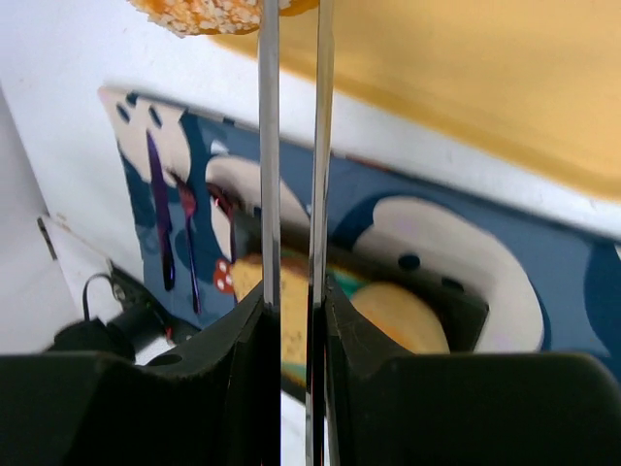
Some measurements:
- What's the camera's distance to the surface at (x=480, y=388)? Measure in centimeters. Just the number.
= 3.1
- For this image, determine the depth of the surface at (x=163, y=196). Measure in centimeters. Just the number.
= 40.8
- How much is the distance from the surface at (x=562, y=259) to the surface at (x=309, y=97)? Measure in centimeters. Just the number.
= 18.0
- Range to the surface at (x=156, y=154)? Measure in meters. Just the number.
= 0.376
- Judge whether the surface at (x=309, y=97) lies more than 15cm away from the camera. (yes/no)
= yes
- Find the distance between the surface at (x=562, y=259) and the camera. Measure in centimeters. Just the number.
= 20.7
